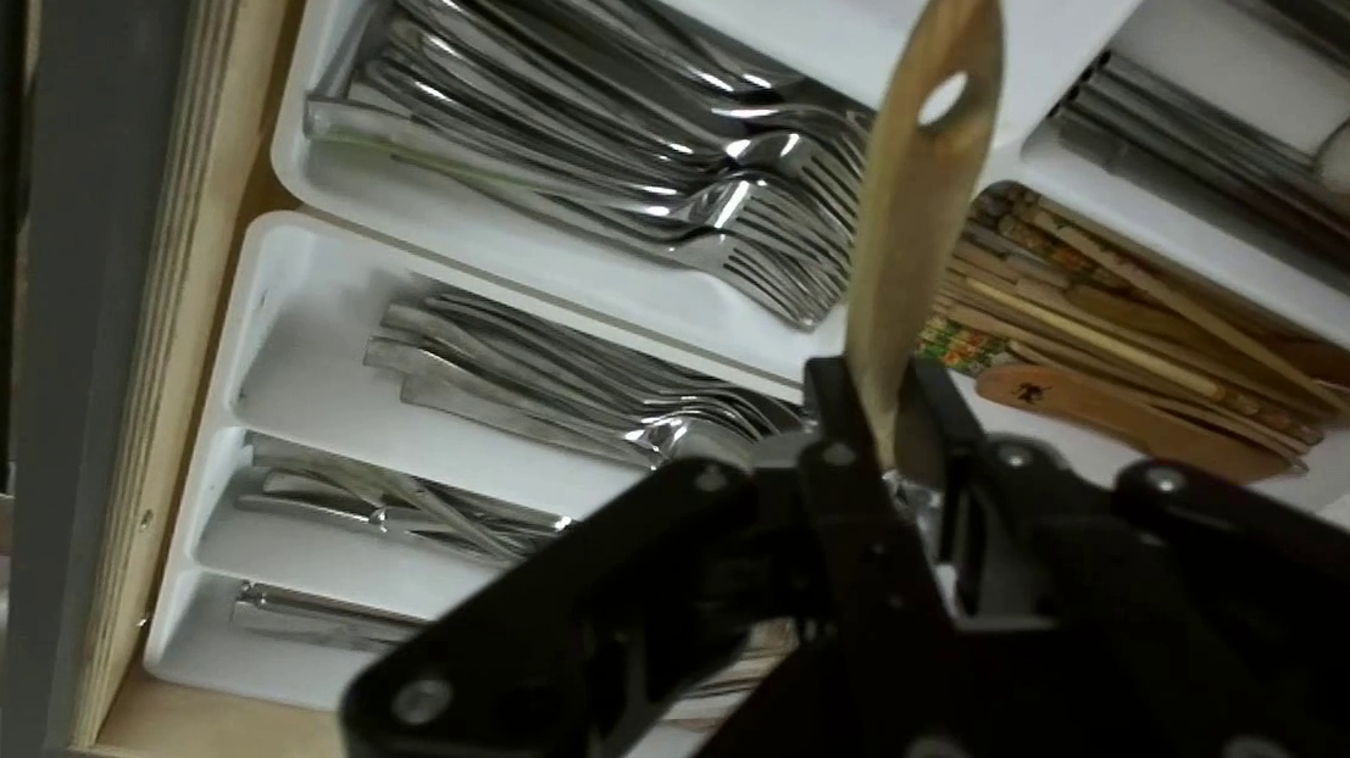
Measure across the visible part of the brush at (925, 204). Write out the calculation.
Physical size ≈ 1.9 cm
Edge pixels: (862, 185), (966, 217)
Apparent size = √((966 - 862)² + (217 - 185)²) = 109 px
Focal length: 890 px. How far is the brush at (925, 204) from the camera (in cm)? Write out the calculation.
Distance from the camera = focal length · physical size / apparent size = 890 · 1.9 / 109 = 15.5 cm
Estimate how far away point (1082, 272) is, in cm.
38.3
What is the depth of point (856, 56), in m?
0.301
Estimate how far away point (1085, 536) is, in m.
0.101
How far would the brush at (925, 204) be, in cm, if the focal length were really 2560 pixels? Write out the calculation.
Distance from the camera = focal length · physical size / apparent size = 2560 · 1.9 / 109 = 44.6 cm
